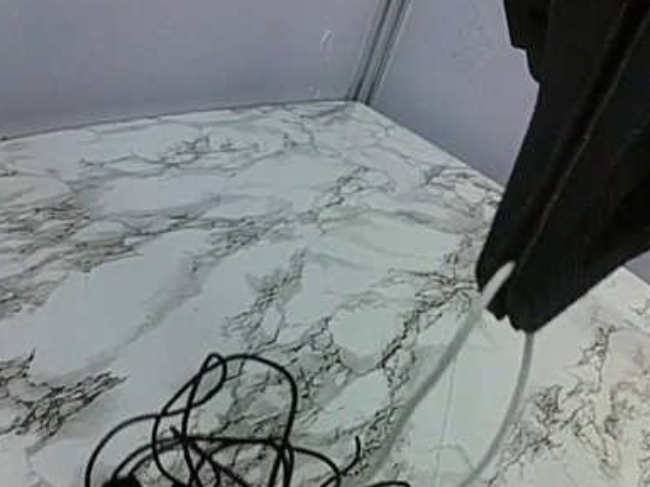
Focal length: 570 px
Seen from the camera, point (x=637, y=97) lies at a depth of 85 mm.
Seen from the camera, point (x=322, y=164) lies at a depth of 609 mm.
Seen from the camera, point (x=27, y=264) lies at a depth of 358 mm.
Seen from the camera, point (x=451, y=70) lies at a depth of 787 mm.
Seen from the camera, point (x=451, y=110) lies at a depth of 795 mm.
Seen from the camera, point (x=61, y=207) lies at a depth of 422 mm.
